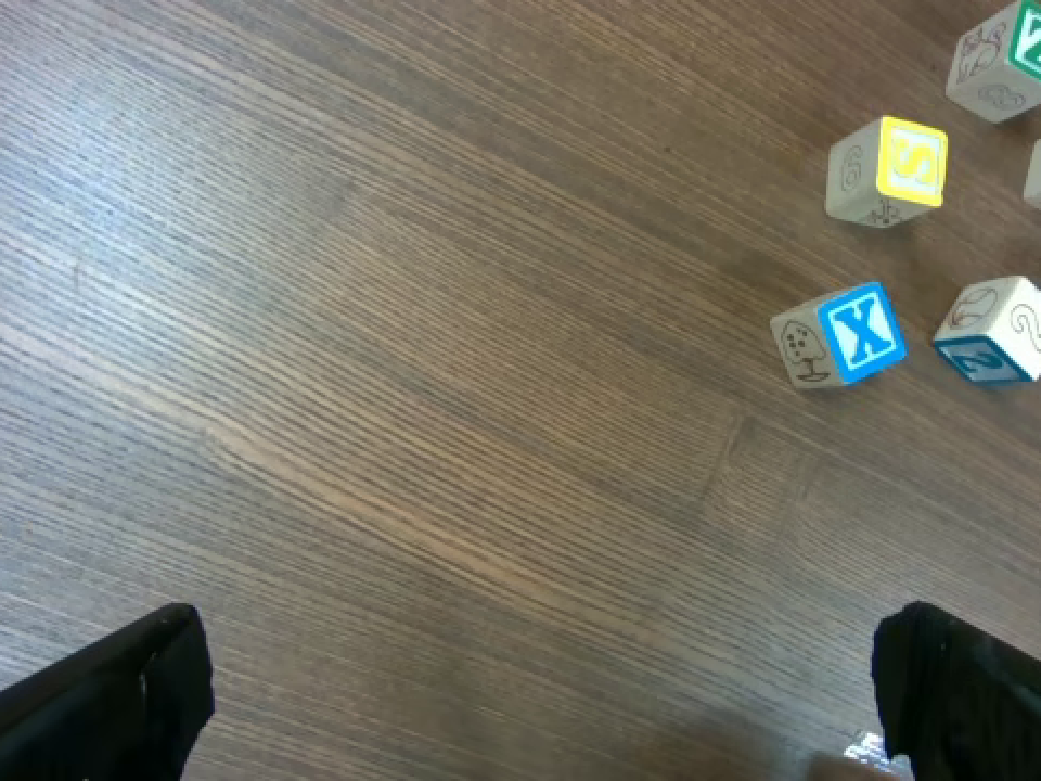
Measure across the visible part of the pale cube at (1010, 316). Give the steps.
Physical size ≈ 4.4 cm
Endpoints: (972, 380), (1031, 282)
Size in pixels = √((1031 - 972)² + (380 - 282)²) = 114 px
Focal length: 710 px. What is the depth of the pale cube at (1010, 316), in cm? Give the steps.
Distance = focal length · physical size / size in pixels = 710 · 4.4 / 114 = 27.4 cm
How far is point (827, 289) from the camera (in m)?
0.283
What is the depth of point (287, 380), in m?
0.229
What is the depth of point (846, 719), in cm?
27.5
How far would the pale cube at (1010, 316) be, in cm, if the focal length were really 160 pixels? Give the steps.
Distance = focal length · physical size / size in pixels = 160 · 4.4 / 114 = 6.2 cm
